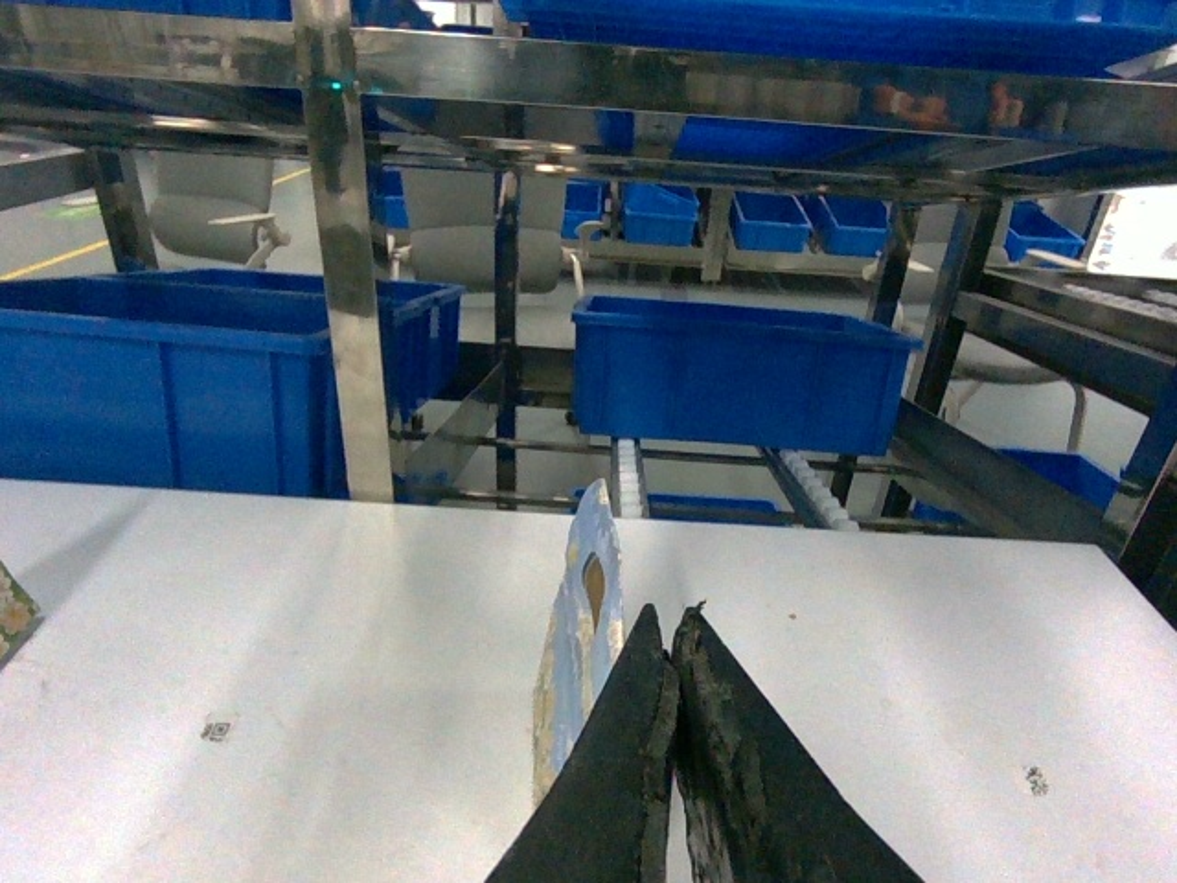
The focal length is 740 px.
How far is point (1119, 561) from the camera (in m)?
0.662
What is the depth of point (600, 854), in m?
0.060
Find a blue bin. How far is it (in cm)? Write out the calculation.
Pixel: (668, 368)
Edge pixels: (574, 364), (899, 387)
Apparent size = √((899 - 574)² + (387 - 364)²) = 326 px
True size ≈ 42.3 cm
Depth = focal length × true size / apparent size = 740 × 42.3 / 326 = 96.0 cm
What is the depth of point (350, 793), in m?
0.385
